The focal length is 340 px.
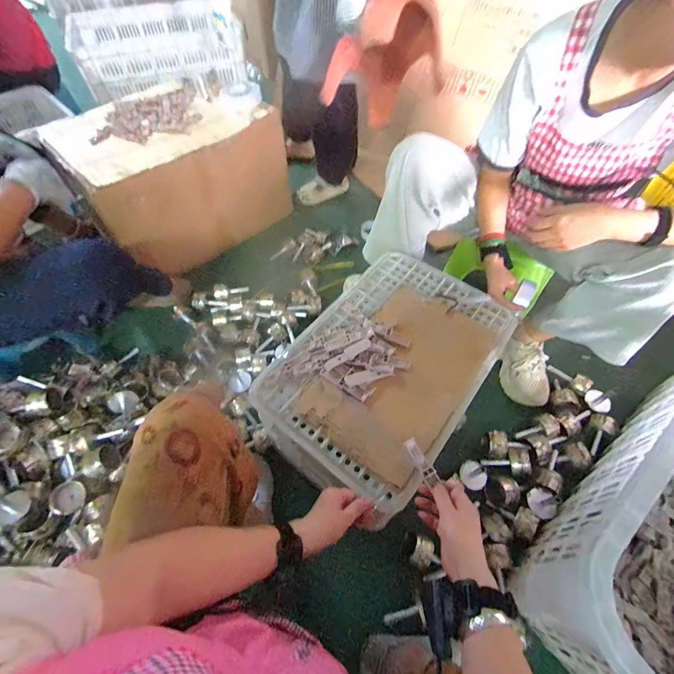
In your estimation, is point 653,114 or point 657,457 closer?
point 657,457

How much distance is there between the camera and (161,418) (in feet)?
1.44

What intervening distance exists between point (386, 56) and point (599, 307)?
0.98 meters

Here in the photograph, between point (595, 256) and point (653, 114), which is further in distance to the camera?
point (595, 256)

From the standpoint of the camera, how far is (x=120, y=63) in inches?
58.42

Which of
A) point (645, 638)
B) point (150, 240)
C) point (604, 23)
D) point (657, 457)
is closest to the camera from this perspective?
point (657, 457)

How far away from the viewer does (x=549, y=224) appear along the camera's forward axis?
63.2 centimetres

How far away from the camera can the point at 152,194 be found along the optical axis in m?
0.99

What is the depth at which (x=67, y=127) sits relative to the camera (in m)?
1.05

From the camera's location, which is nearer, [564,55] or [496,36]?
[564,55]

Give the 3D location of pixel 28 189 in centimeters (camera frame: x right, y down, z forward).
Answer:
(-67.5, -32.4, 74.6)

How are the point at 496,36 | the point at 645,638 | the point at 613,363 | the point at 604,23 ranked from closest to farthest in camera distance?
the point at 604,23
the point at 645,638
the point at 613,363
the point at 496,36

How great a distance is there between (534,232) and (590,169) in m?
0.20

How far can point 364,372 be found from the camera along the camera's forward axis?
0.65 m

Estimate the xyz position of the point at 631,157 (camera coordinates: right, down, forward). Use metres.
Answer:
(0.574, -0.349, 0.664)

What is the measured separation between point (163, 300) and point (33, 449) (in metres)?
0.58

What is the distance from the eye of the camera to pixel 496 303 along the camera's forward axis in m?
0.79

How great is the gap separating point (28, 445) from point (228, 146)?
0.96 meters

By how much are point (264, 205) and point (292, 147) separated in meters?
0.44

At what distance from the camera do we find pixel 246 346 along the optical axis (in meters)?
1.00

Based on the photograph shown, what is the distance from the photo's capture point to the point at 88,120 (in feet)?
3.44

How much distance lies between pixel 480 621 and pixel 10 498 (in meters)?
0.90

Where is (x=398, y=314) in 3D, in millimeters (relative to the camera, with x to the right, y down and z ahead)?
(134, -50, 750)
